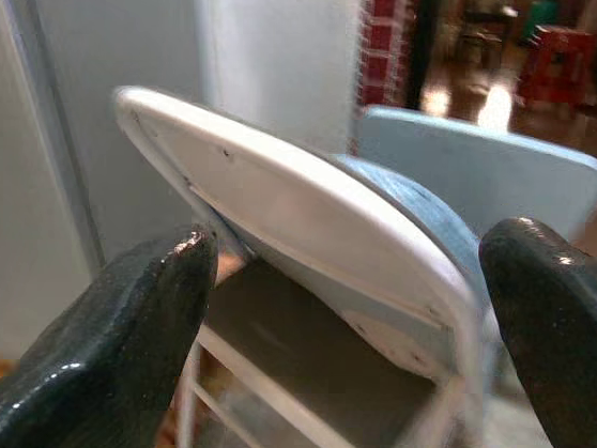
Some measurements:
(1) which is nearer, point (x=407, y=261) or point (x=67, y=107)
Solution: point (x=407, y=261)
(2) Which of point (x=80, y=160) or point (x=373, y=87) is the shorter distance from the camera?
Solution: point (x=80, y=160)
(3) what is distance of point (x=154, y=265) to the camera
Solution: 7.4 centimeters
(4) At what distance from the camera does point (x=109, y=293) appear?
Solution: 6.7 centimeters
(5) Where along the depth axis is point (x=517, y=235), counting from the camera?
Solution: 8.7 centimeters
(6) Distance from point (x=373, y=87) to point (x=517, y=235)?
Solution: 75.5 centimeters
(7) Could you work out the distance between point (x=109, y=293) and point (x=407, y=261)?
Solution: 23.3 centimeters
